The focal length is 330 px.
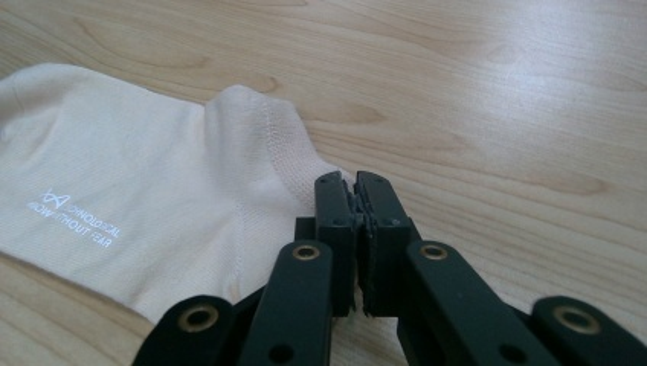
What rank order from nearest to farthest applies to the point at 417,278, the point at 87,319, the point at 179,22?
the point at 417,278 → the point at 87,319 → the point at 179,22

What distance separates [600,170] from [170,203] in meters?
0.159

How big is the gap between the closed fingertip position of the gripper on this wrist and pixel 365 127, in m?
0.039

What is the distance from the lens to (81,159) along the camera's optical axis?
0.454ft

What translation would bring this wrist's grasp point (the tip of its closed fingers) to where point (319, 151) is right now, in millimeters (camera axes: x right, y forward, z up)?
(-10, 20, 19)

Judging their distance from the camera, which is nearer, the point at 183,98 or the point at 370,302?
the point at 370,302

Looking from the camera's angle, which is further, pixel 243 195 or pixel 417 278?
pixel 243 195

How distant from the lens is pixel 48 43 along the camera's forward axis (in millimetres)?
182

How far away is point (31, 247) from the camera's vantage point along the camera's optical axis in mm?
119

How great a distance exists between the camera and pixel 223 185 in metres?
0.123

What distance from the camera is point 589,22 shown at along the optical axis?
6.38 inches

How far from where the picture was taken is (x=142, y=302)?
4.17 inches

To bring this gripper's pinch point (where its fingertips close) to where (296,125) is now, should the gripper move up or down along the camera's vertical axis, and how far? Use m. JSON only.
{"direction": "up", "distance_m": 0.028}

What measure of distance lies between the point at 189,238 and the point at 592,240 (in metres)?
0.135

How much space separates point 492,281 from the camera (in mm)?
102

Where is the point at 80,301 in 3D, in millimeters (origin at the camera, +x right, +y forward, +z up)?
(-79, 107, -39)

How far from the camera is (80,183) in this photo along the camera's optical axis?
132 mm

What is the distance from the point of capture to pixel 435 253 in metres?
0.071

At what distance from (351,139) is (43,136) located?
13.7cm

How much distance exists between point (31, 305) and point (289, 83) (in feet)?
0.414

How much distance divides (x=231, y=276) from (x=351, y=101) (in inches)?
3.49

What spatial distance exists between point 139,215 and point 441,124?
0.123 meters

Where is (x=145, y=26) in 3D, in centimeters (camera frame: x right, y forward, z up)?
(-9.9, 18.5, 8.7)

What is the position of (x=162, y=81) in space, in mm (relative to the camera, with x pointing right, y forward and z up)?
(-78, 160, 49)

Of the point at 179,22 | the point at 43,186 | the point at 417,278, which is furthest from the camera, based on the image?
the point at 179,22

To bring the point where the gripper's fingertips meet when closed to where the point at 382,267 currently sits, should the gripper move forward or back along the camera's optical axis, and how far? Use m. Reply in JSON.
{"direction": "back", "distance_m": 0.038}
